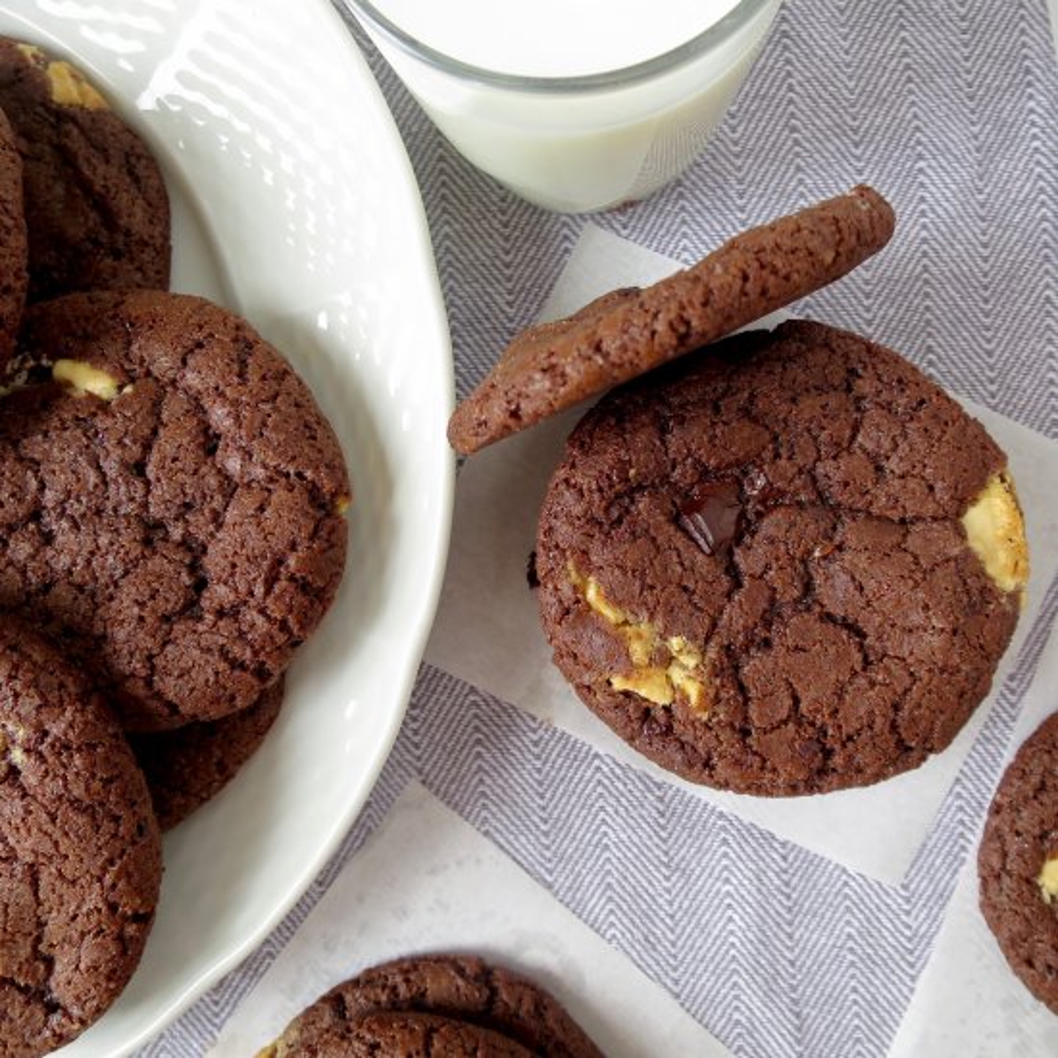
Query: Tell me the width of the melted chocolate piece near <712, 516> in the real world.
Result: 10 millimeters
Query: Tell me the width of the chocolate cookie near <780, 562> in the real world.
a. 39 millimeters b. 80 millimeters c. 9 millimeters d. 19 millimeters
Result: b
Query: Estimate the camera's range to the melted chocolate piece near <712, 516>.
a. 326 millimeters b. 716 millimeters
Result: a
Query: Give me the direct distance from the chocolate cookie near <780, 562> to the melted chocolate piece near <712, 516>.
Result: 13 millimeters
Query: Can you tell how far the chocolate cookie near <780, 562> is from the camera?
a. 226 millimeters b. 679 millimeters c. 326 millimeters d. 470 millimeters
Result: c
